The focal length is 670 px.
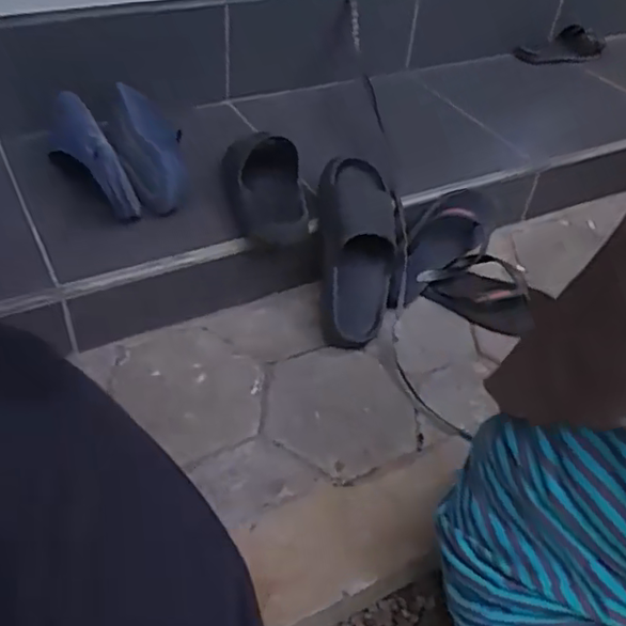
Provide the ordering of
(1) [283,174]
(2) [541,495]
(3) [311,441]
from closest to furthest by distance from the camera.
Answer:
(2) [541,495], (3) [311,441], (1) [283,174]

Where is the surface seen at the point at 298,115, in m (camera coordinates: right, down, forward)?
(-0.026, -0.352, 1.196)

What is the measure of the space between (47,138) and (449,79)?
0.74m

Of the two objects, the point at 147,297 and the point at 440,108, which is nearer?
the point at 147,297

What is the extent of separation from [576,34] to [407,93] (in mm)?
497

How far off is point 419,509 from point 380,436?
0.364 ft

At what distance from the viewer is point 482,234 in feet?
3.45

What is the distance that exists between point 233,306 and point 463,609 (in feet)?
1.90

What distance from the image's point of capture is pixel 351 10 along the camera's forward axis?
121.8 cm

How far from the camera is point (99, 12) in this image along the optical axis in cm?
104.7

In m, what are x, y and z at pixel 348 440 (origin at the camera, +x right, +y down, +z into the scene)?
(0.045, 0.162, 0.849)

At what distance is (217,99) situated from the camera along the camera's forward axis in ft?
3.71

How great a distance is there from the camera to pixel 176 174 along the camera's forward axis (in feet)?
3.16

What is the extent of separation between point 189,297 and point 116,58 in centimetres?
42.7

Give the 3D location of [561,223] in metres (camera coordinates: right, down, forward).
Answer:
(0.437, -0.157, 1.178)

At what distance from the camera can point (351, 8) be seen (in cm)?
121.6

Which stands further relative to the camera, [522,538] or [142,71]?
[142,71]

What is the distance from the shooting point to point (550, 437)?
420 mm

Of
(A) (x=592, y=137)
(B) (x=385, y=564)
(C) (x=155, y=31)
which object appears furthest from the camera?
(A) (x=592, y=137)

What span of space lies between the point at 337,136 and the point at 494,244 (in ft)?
1.13

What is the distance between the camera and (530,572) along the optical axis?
0.45 metres

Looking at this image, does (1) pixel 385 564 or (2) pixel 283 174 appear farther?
(2) pixel 283 174

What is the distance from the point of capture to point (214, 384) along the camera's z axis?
2.901 feet
